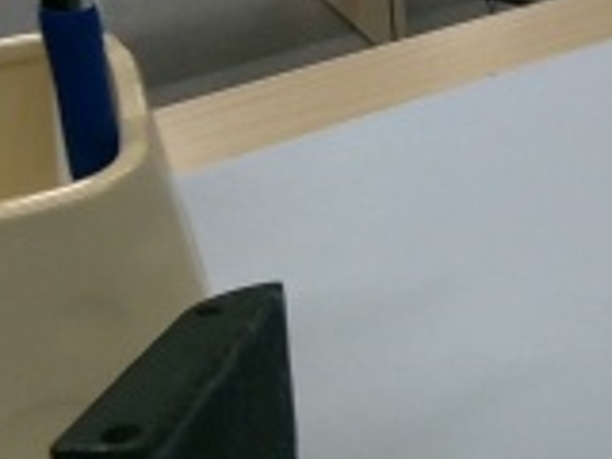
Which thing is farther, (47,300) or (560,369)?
(560,369)

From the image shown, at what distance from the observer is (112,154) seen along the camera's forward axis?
19.8cm

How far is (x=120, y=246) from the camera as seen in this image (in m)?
0.193

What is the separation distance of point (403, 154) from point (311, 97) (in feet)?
0.342

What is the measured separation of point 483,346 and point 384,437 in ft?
0.166

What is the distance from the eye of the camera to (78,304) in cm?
19.7

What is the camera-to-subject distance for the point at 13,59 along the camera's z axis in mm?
245

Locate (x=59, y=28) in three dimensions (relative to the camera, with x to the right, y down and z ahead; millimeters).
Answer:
(-47, -39, 181)

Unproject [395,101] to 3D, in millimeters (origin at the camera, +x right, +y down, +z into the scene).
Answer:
(50, -69, 453)

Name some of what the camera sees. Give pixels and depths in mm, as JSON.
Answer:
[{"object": "pen", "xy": [78, 55], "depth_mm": 184}]

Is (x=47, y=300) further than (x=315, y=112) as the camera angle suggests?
No

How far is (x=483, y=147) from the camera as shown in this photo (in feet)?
1.231

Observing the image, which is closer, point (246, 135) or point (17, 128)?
point (17, 128)

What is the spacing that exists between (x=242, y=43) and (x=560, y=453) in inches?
71.47

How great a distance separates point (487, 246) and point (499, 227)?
1.2 cm

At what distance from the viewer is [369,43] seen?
6.282 ft

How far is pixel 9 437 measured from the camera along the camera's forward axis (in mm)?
216

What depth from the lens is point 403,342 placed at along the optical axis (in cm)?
29.2
